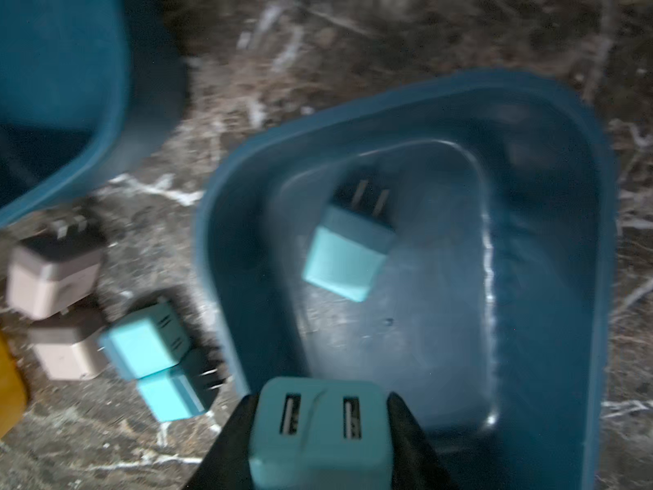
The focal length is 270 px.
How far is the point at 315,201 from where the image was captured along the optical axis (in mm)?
172

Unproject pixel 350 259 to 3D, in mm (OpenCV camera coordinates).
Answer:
(13, 7, 153)

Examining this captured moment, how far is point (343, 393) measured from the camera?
0.084 meters

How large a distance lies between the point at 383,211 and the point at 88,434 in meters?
0.334

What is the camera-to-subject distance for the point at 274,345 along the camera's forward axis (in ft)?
0.558

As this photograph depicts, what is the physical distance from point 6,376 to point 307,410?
1.002 ft

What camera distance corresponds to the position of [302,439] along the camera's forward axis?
0.075 metres

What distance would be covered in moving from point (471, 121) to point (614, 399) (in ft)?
0.701

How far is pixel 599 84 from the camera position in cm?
14.8

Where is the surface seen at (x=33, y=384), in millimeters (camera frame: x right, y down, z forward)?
(-269, 119, 239)

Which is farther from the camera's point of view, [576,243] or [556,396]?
[556,396]

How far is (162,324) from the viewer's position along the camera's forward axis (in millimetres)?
188

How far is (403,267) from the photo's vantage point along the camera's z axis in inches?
7.10

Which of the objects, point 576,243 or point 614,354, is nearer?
point 576,243

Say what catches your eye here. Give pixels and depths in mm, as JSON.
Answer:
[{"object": "seemingly blue plug", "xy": [318, 449], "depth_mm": 73}]

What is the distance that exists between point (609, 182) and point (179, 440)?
1.093 ft

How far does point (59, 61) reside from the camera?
0.161 metres

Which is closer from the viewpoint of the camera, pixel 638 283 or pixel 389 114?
pixel 389 114
